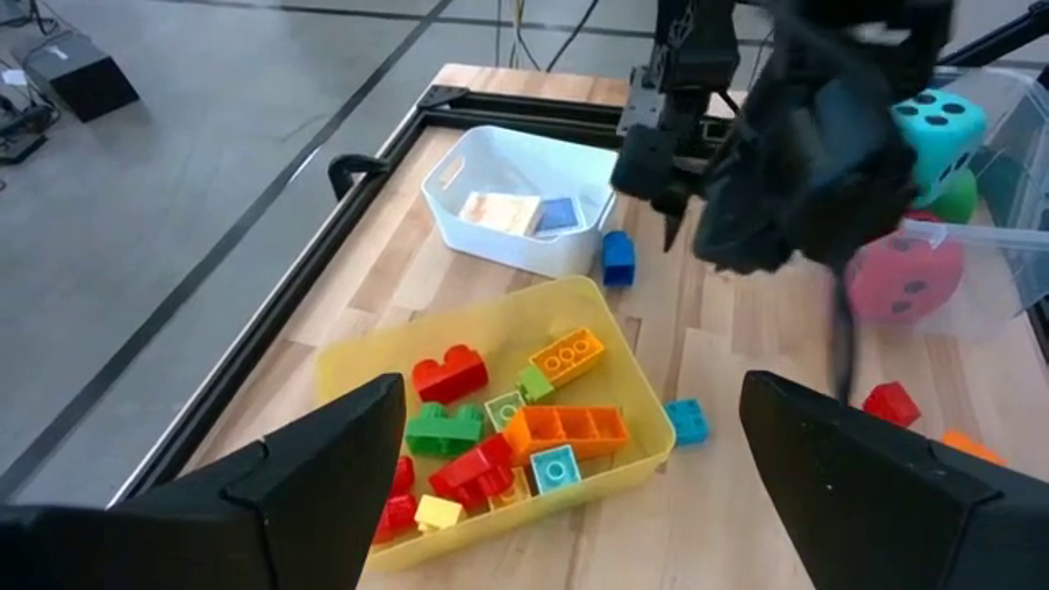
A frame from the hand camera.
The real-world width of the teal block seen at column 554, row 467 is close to 3.3 cm.
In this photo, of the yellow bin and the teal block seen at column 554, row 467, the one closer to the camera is the teal block.
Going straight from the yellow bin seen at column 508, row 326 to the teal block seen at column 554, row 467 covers 15.6 cm.
